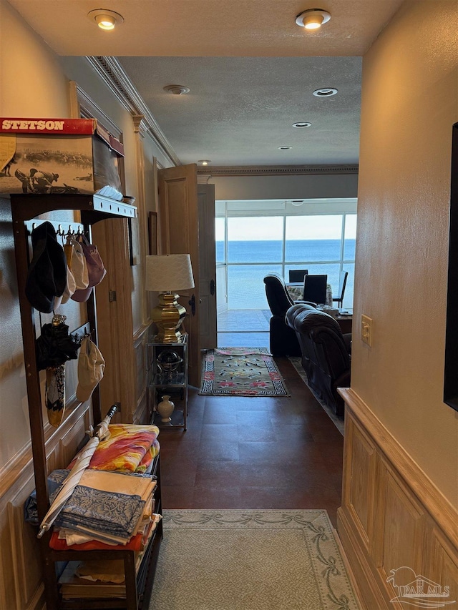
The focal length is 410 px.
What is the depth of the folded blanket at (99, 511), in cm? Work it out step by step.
Edge pixels: (65, 504), (137, 523)
True span: about 26.3 cm
Span in pixels = sqrt((137 - 65)^2 + (523 - 504)^2) = 74 px
Depth = focal length * true span / span in pixels = 410 * 26.3 / 74 = 145.7 cm
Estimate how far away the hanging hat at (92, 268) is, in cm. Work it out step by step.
Edge pixels: (85, 236), (75, 301)
True span: about 27.1 cm
Span in pixels = sqrt((85 - 75)^2 + (301 - 236)^2) = 66 px
Depth = focal length * true span / span in pixels = 410 * 27.1 / 66 = 168.3 cm
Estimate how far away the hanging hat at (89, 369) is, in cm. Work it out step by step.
Edge pixels: (88, 335), (85, 401)
True span: about 27.4 cm
Span in pixels = sqrt((88 - 85)^2 + (401 - 335)^2) = 66 px
Depth = focal length * true span / span in pixels = 410 * 27.4 / 66 = 170.2 cm
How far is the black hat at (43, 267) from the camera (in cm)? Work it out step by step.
Edge pixels: (51, 223), (40, 313)
True span: about 29.3 cm
Span in pixels = sqrt((51 - 40)^2 + (313 - 223)^2) = 91 px
Depth = focal length * true span / span in pixels = 410 * 29.3 / 91 = 132.0 cm
